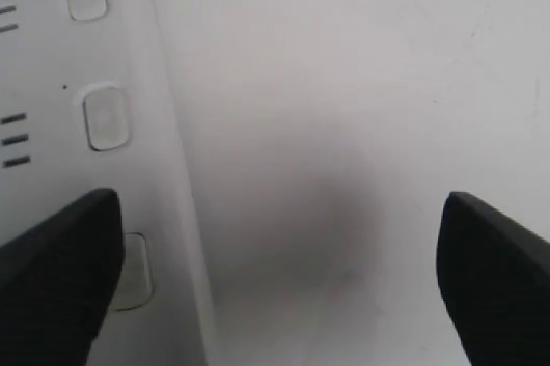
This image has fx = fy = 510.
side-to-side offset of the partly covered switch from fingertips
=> left by 0.037 metres
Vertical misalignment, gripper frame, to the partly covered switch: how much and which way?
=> down by 0.012 metres
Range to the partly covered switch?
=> approximately 0.133 metres
